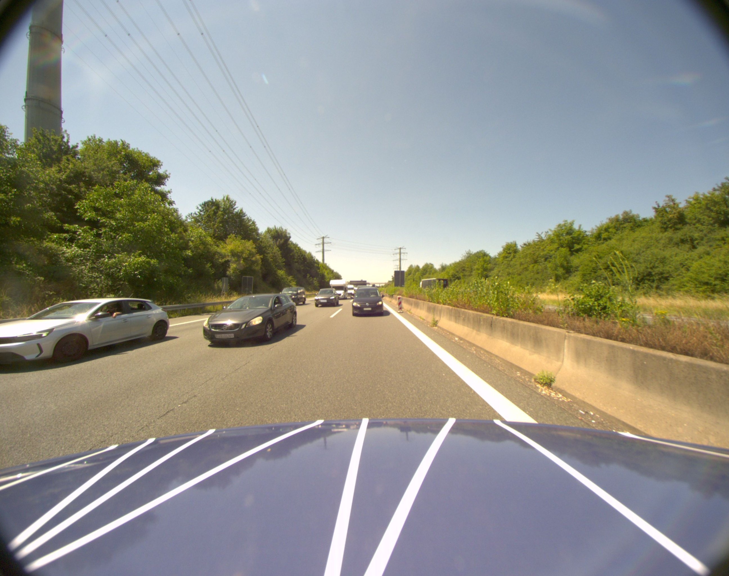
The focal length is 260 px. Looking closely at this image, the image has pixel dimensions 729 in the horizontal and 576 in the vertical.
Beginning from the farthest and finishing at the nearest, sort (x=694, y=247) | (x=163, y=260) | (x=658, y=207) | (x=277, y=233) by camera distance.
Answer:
(x=277, y=233) > (x=658, y=207) > (x=694, y=247) > (x=163, y=260)

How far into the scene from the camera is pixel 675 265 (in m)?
21.1

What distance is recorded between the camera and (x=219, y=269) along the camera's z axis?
33.0m

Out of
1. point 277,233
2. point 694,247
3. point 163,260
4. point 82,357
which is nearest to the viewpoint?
point 82,357

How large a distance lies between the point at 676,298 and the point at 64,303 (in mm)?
40026

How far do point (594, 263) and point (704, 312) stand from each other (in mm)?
13144

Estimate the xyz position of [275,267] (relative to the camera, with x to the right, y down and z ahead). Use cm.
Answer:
(-1776, -464, 5003)

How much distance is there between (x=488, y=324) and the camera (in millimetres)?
5734

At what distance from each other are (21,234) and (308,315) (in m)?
16.5

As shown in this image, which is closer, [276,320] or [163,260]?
[276,320]

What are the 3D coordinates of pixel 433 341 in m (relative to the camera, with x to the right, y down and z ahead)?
(2.06, 1.54, 7.77)

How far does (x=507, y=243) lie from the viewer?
175ft

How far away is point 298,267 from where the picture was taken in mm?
75509

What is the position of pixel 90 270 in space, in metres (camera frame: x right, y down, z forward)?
(-19.30, -1.41, 17.93)

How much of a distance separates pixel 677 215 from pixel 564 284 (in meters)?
11.5

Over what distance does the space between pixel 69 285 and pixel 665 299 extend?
133ft

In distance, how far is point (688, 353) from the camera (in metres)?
2.64

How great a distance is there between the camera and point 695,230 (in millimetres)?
22177

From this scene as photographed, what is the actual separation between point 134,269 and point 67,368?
13.4m

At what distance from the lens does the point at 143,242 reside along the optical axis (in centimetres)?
1857

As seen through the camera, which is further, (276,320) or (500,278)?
(500,278)

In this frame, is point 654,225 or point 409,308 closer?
point 409,308

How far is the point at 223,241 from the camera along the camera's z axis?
121 ft
